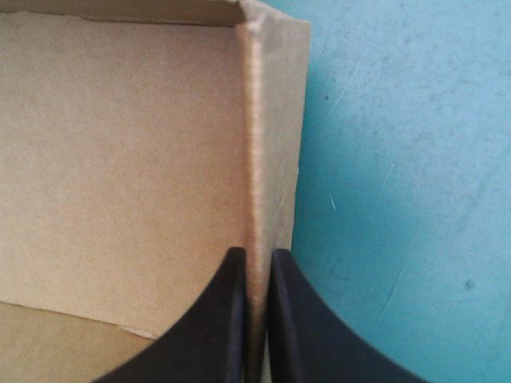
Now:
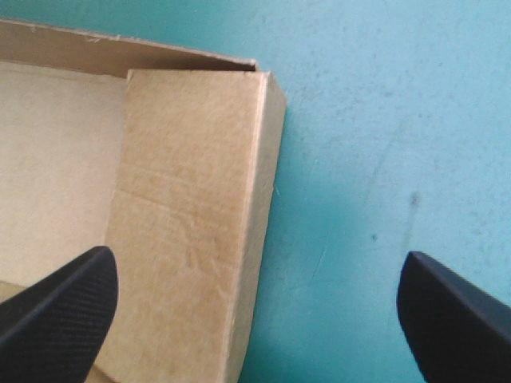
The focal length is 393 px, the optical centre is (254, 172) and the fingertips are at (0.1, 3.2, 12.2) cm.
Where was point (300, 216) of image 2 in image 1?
[362, 244]
